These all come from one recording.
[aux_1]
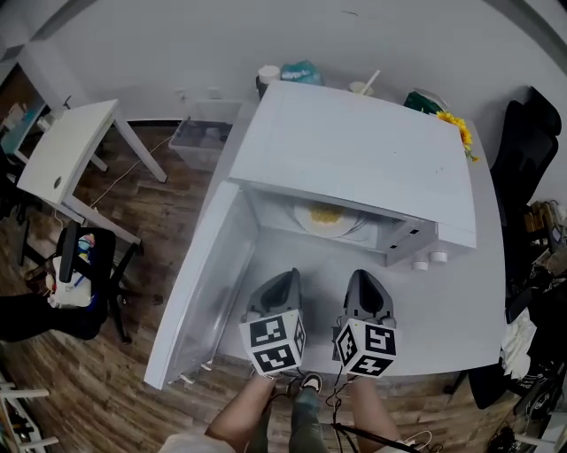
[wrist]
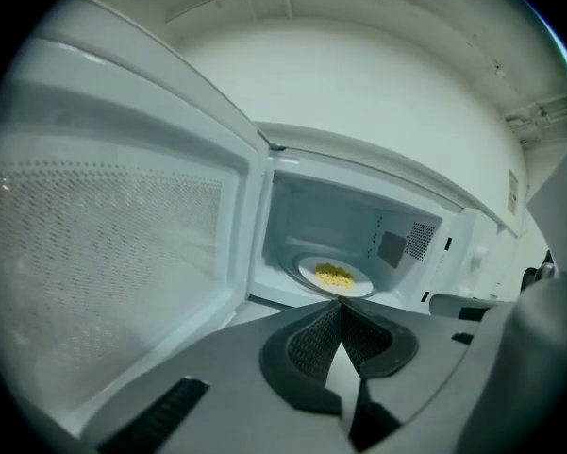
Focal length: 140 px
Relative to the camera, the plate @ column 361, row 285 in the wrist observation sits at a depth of 24.7 centimetres.
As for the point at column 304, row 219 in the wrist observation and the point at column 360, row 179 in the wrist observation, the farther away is the point at column 304, row 219 in the wrist observation.
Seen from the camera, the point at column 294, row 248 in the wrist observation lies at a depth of 42.9 centimetres.
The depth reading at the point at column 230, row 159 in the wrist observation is 12.0 centimetres.
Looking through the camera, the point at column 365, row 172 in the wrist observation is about 16.9 centimetres away.
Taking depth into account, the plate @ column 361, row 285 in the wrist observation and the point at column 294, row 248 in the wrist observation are 22.2 centimetres apart.
